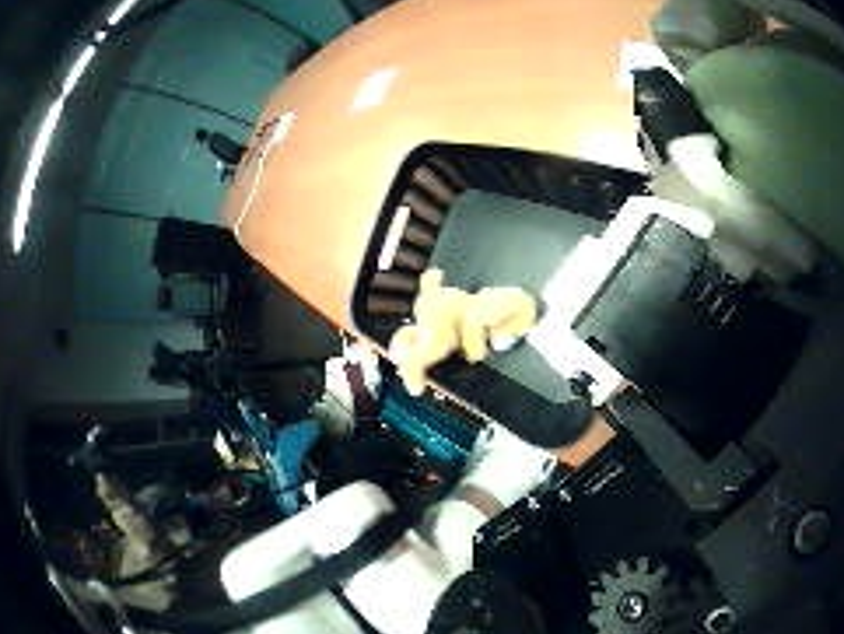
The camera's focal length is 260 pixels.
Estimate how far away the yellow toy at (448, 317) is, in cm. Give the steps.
True size ≈ 16.9 cm
Endpoints: (385, 353), (501, 288)
Size in pixels = √((501 − 385)² + (353 − 288)²) = 133 px
Depth = focal length × true size ÷ size in pixels = 260 × 16.9 ÷ 133 = 33.0 cm
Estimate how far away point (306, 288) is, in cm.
72.2
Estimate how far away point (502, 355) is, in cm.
40.9
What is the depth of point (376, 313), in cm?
44.2
